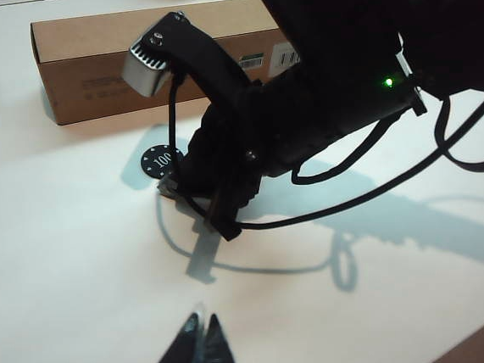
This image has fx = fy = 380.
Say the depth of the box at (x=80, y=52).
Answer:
~323 mm
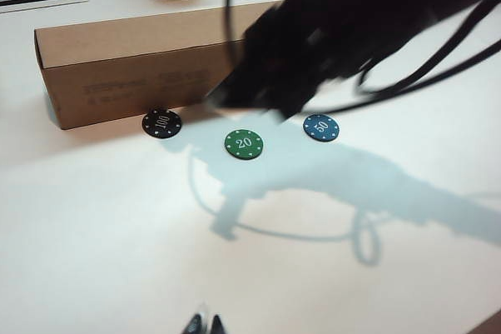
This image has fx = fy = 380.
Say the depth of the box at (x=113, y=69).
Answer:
~335 mm
